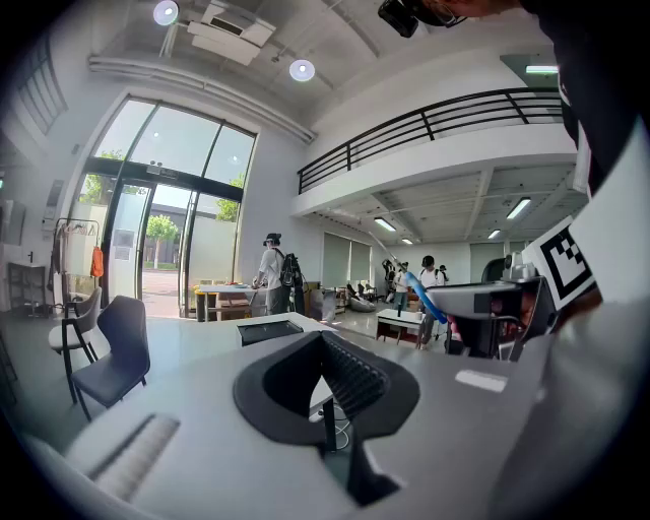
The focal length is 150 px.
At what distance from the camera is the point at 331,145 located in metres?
3.19

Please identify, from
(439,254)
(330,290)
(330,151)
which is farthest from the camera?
(439,254)

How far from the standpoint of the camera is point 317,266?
4.22 m

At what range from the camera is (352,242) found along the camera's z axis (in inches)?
217.61

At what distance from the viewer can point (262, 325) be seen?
599 millimetres

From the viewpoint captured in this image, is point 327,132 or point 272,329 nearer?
point 272,329

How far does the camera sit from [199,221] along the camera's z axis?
2.44 meters

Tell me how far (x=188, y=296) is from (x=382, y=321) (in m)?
3.33

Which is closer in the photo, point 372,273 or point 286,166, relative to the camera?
point 286,166

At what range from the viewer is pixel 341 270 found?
16.501 ft

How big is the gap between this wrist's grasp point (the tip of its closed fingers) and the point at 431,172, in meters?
2.34

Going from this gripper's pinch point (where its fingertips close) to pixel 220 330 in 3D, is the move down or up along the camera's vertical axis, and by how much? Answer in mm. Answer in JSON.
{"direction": "down", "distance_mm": 315}

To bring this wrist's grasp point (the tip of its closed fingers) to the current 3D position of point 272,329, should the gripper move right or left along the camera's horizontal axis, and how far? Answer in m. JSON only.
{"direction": "left", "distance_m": 0.210}

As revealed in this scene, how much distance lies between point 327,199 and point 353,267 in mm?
3241

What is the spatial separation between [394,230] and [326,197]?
230.9 centimetres

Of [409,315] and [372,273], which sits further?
[372,273]

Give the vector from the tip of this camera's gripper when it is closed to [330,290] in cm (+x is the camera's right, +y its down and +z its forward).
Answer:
(20.9, 80.8, 372.4)

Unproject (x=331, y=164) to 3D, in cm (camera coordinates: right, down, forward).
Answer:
(21.8, -212.3, 317.2)

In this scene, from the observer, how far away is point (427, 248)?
5.25 meters

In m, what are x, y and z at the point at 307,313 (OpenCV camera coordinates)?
(-0.386, 1.467, 3.849)

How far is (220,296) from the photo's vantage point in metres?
2.19

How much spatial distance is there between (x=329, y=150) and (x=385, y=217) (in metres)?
2.25

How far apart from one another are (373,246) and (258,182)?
5152mm

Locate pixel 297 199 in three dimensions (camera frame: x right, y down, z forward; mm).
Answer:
(-591, -1370, 3486)

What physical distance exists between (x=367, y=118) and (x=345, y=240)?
3.58 meters

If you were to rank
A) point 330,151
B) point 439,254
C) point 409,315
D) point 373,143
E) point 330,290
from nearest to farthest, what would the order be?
point 409,315, point 373,143, point 330,151, point 330,290, point 439,254

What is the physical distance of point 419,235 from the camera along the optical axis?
16.909 ft
